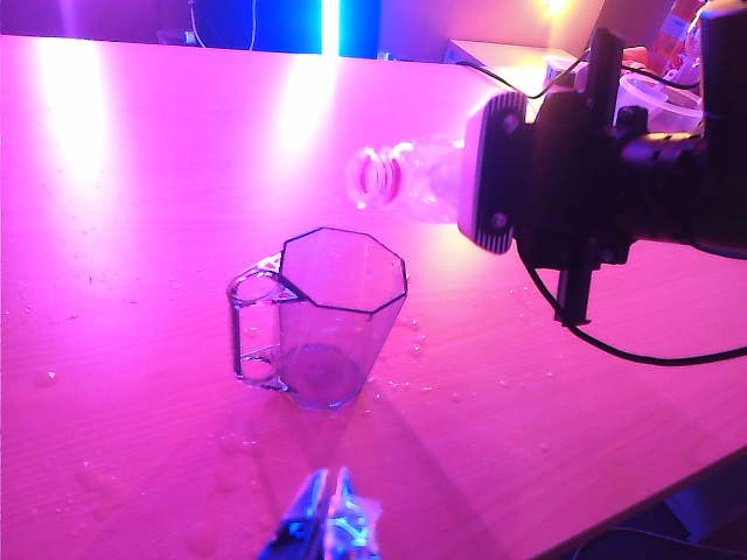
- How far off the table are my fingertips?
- I'd estimate 21.1 centimeters.
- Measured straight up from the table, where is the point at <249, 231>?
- It's 0.0 centimeters up.
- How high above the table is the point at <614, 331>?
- It's 0.0 centimeters up.
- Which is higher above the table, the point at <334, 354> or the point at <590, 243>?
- It's the point at <590, 243>.
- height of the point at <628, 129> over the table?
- Its height is 21.0 centimeters.
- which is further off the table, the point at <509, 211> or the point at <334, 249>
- It's the point at <509, 211>.
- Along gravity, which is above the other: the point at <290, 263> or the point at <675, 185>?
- The point at <675, 185> is higher.
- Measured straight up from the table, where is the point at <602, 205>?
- It's 17.6 centimeters up.
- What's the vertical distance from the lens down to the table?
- The camera is at 30.1 centimeters.
